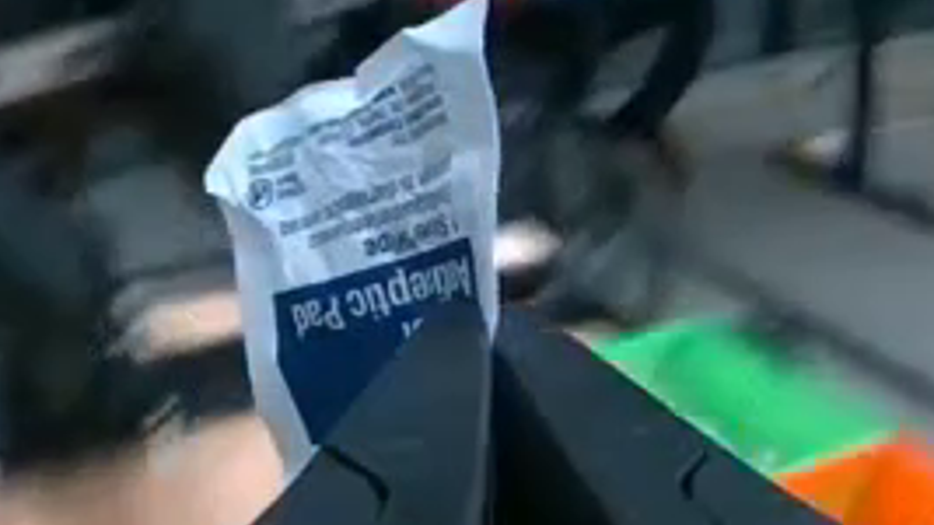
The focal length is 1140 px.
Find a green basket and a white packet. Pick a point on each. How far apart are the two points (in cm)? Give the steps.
Green basket: pixel (729, 379), depth ≈ 64.4 cm
White packet: pixel (355, 173), depth ≈ 11.7 cm
Offset in the image plane ≈ 23.5 cm
Depth offset = 64.4 - 11.7 = 52.7 cm
Straight-line distance = sqrt(offset in the image plane^2 + depth offset^2) = sqrt(23.5^2 + 52.7^2) = 57.7 cm
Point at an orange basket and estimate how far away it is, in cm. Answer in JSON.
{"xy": [893, 488], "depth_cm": 53.6}
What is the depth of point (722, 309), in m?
2.668
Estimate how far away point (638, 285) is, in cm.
241.3
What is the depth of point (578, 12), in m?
2.602
